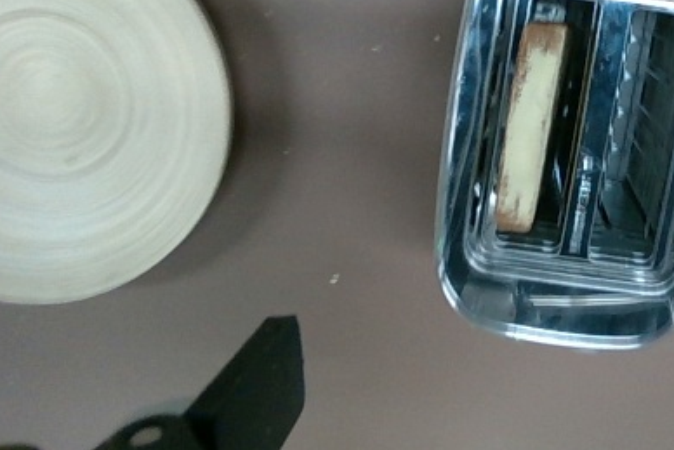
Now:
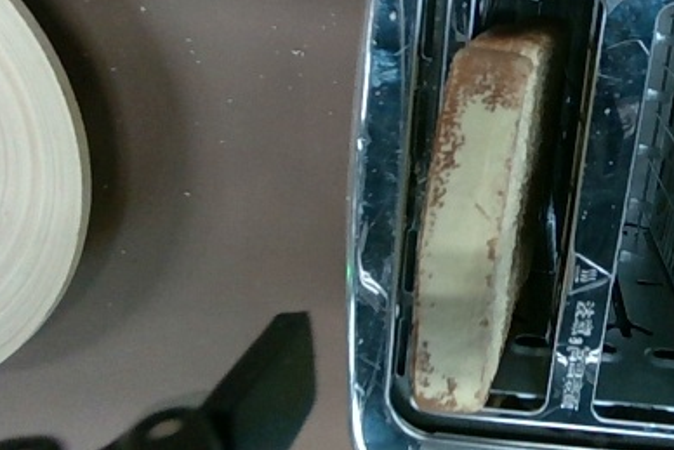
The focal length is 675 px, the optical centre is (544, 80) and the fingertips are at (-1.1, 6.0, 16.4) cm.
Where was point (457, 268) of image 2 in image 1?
[526, 133]
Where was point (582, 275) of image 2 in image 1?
[584, 165]
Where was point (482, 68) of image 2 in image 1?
[538, 35]
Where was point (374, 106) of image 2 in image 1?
[469, 61]
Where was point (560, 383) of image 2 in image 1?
[569, 233]
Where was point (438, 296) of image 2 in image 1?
[513, 148]
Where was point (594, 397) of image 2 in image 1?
[589, 245]
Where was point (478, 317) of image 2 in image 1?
[534, 160]
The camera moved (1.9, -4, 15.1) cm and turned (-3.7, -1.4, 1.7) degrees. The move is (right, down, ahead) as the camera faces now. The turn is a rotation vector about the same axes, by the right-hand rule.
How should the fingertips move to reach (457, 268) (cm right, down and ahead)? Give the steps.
Match in image 1: (526, 133)
Lens distortion: small
Corrected for the turn = (526, 133) rotated by (3.7, 1.4, -1.7) degrees = (543, 90)
Disparity in y = 90 - 268 = -178 px
Pixels from centre = 90 - 80 = 10 px
Depth = (focal length * move down - pixels from centre * move ahead) / disparity = (675 * (-4) - 10 * 15.1) / (-178) = (-2700 - 151) / (-178) = -2851 / (-178) = 16.0 cm
Right of the camera = (x - centre x) * depth / focal length = (457 - 544) * 16.0 / 675 = -2.1 cm
Down from the camera = (y - centre y) * depth / focal length = (268 - 80) * 16.0 / 675 = 4.5 cm
From the fingertips = (right, down, depth) - fingertips = (-2.1, 4.5, 16.0) - (-1.1, 6.0, 16.4) = (-1.0, -1.5, -0.4) cm
Between the fingers? maybe
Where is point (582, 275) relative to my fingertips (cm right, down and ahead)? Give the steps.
Match in image 1: (584, 165)
Lens distortion: small
Corrected for the turn = (584, 165) rotated by (3.7, 1.4, -1.7) degrees = (602, 120)
Disparity in y = 120 - 275 = -155 px
Pixels from centre = 120 - 80 = 40 px
Depth = (focal length * move down - pixels from centre * move ahead) / disparity = (675 * (-4) - 40 * 15.1) / (-155) = (-2700 - 604) / (-155) = -3304 / (-155) = 21.3 cm
Right of the camera = (x - centre x) * depth / focal length = (582 - 544) * 21.3 / 675 = 1.2 cm
Down from the camera = (y - centre y) * depth / focal length = (275 - 80) * 21.3 / 675 = 6.2 cm
From the fingertips = (right, down, depth) - fingertips = (1.2, 6.2, 21.3) - (-1.1, 6.0, 16.4) = (2.3, 0.2, 4.9) cm
Between the fingers? no
